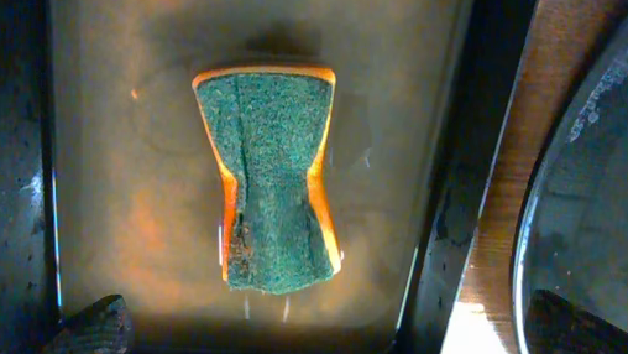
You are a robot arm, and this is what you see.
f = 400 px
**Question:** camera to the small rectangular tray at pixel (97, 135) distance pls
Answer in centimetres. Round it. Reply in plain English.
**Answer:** It's about 18 cm away.

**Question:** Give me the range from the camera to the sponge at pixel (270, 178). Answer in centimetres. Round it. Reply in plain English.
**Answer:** Close to 16 cm.

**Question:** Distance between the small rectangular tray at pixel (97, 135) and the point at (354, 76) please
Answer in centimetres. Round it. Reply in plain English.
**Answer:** Best guess: 12 cm.

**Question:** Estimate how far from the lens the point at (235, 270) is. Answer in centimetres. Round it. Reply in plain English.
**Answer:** The depth is 18 cm.

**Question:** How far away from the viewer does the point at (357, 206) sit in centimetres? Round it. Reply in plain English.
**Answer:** Roughly 20 cm.

